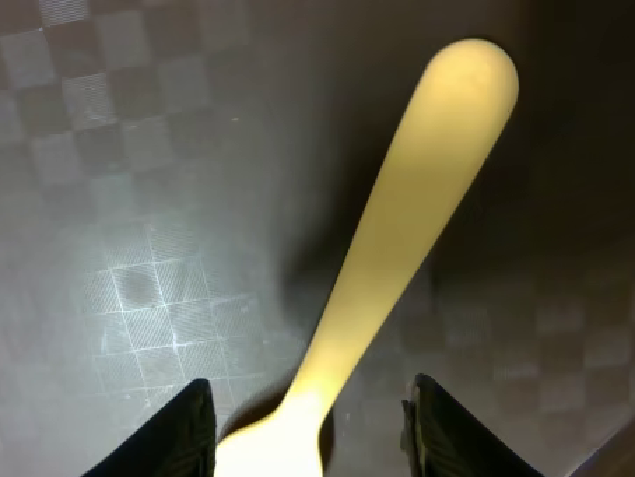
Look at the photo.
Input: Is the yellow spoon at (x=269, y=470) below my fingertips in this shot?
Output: Yes.
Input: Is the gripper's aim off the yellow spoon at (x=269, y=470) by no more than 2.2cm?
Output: No.
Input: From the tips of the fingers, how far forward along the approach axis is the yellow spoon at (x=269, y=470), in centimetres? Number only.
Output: 2.5
